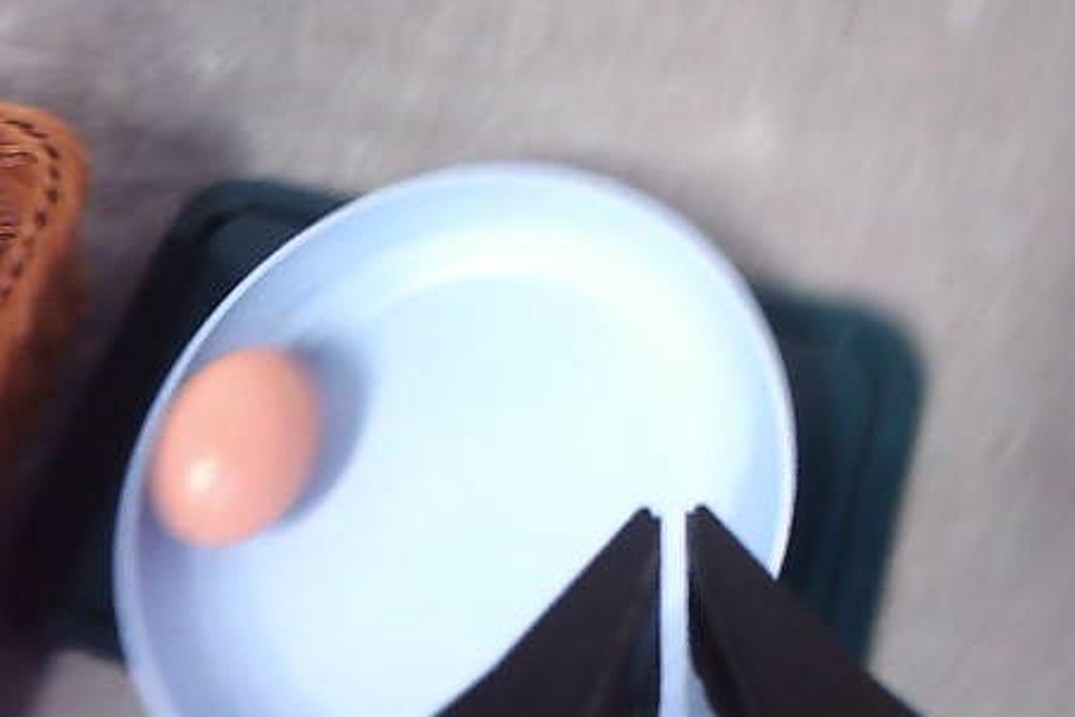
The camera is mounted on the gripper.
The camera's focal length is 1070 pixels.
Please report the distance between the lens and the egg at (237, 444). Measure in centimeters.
Depth: 30.8 cm.

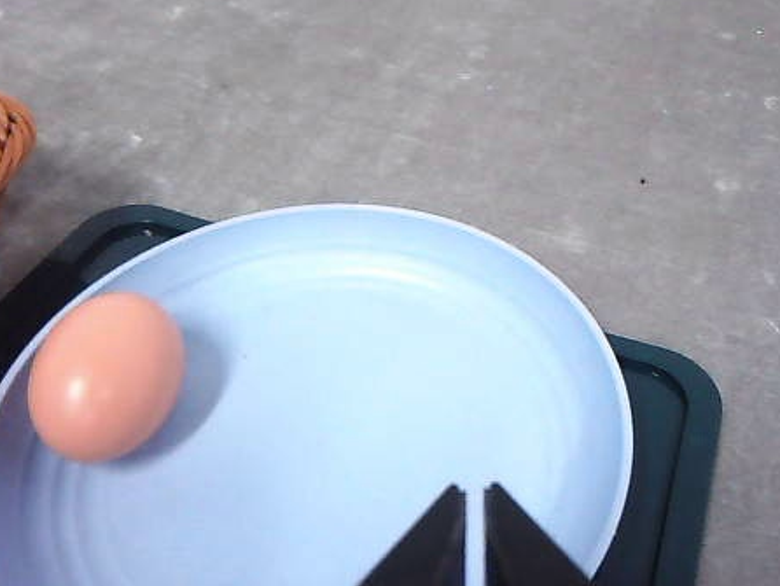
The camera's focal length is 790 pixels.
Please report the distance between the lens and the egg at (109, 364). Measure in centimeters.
Depth: 23.8 cm.

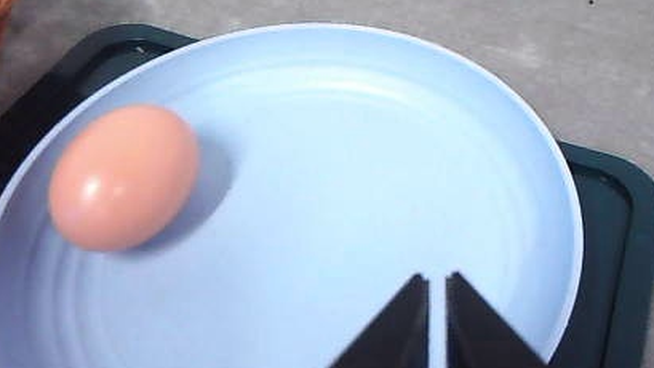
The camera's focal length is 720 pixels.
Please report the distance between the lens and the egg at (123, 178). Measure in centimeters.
Depth: 24.0 cm.

